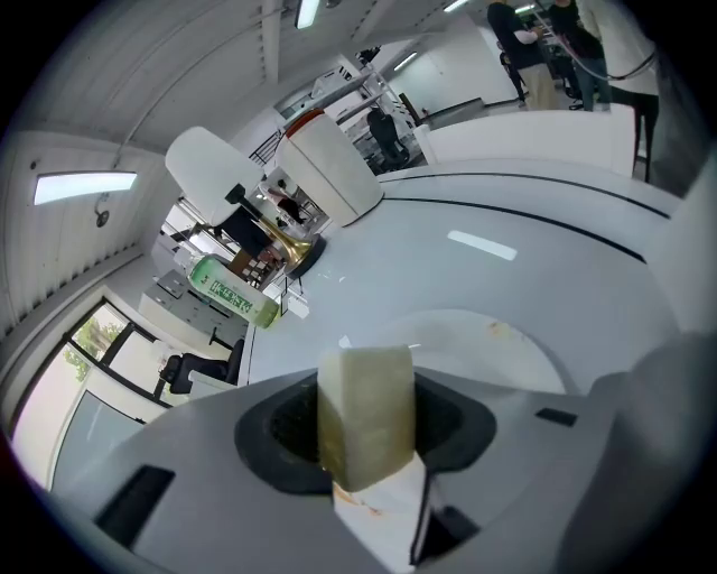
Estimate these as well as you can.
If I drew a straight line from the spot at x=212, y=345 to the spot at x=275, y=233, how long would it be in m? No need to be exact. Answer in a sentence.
A straight line from the spot at x=212, y=345 to the spot at x=275, y=233 would be 2.83 meters long.

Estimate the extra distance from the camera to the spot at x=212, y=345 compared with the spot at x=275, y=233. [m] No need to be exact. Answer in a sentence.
Seen from the camera, the spot at x=212, y=345 lies further off than the spot at x=275, y=233 by about 1.65 meters.

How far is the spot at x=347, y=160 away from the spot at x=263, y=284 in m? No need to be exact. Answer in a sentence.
distance from the spot at x=347, y=160 to the spot at x=263, y=284 is roughly 3.70 meters

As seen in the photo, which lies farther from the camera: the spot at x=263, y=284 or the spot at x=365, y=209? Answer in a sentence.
Ranking the spot at x=263, y=284 and the spot at x=365, y=209 by depth, the farther comes out as the spot at x=263, y=284.

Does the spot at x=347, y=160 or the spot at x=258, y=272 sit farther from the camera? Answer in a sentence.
Of the pair the spot at x=347, y=160 and the spot at x=258, y=272, the one farther out is the spot at x=258, y=272.

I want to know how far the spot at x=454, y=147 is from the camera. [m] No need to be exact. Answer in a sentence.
The depth of the spot at x=454, y=147 is 0.24 meters.

